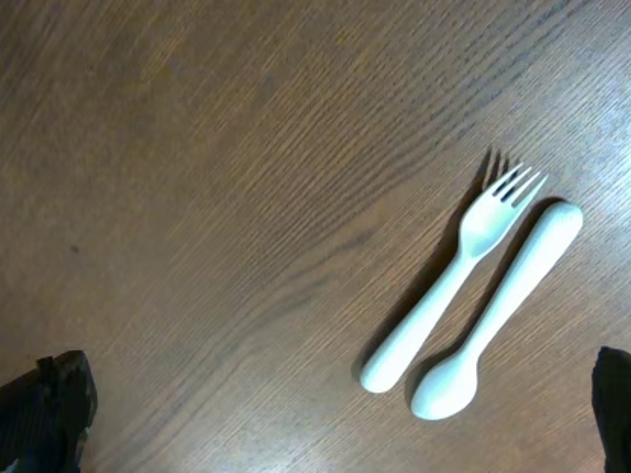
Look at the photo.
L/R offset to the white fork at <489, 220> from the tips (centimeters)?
8.1 cm right

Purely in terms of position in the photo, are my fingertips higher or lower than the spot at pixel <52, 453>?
higher

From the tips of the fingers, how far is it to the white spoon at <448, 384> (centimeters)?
22.1 cm

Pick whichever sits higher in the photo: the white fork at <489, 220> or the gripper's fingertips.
the white fork at <489, 220>

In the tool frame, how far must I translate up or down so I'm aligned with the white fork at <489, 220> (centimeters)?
4.5 cm down

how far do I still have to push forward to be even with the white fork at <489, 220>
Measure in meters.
0.156 m

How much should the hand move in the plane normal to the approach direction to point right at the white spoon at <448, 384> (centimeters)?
6.9 cm right and 15.0 cm down

